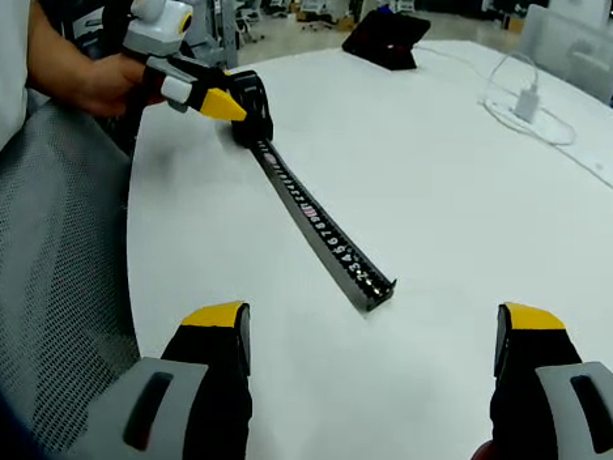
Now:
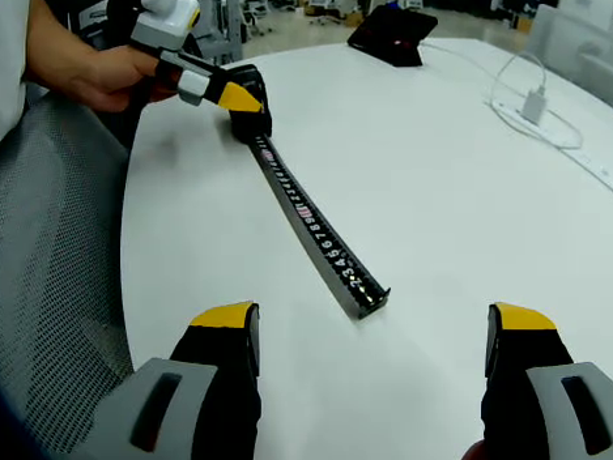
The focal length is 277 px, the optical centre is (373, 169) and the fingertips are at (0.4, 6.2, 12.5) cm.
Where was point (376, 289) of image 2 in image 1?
[383, 281]
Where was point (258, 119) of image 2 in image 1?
[258, 124]
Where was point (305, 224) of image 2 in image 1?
[310, 222]
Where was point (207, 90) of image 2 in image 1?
[189, 97]
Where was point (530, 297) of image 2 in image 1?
[532, 292]
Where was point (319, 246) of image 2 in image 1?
[325, 243]
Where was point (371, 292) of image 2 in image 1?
[378, 284]
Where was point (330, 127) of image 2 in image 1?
[330, 130]
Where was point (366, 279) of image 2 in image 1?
[372, 272]
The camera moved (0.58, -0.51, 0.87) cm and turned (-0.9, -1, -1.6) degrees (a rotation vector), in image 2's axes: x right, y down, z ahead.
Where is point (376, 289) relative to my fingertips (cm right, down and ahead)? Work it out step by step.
Same point in image 1: (383, 281)
Lens distortion: small
With the camera's turn undone = (383, 281) rotated by (0.9, 1, 1.6) degrees = (385, 276)
Shift in y = 276 − 289 = -13 px
Pixels from centre = 276 − 169 = 107 px
Depth = (focal length × move down − pixels from centre × move ahead) / shift = (277 × (-0.51) − 107 × 0.87) / (-13) = (-141.27 − 93.09) / (-13) = -234.36 / (-13) = 18.0 cm
Right of the camera ≈ 0.2 cm
Down from the camera ≈ 8.3 cm
Offset = (right, down, depth) − fingertips = (0.2, 8.3, 18.0) − (0.4, 6.2, 12.5) = (-0.2, 2.1, 5.5) cm
Would the fingertips close on that exact spot? no
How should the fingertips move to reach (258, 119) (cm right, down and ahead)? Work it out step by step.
Same point in image 1: (258, 124)
Lens distortion: small
With the camera's turn undone = (258, 124) rotated by (0.9, 1, 1.6) degrees = (265, 117)
Shift in x = 265 − 258 = 7 px, too small to triangulate
Depth by eye ≈ 30.3 cm
Right of the camera ≈ -13.6 cm
Down from the camera ≈ -5.9 cm
Offset = (right, down, depth) − fingertips = (-13.6, -5.9, 30.3) − (0.4, 6.2, 12.5) = (-14.0, -12.1, 17.8) cm
Would the fingertips close on that exact spot? no
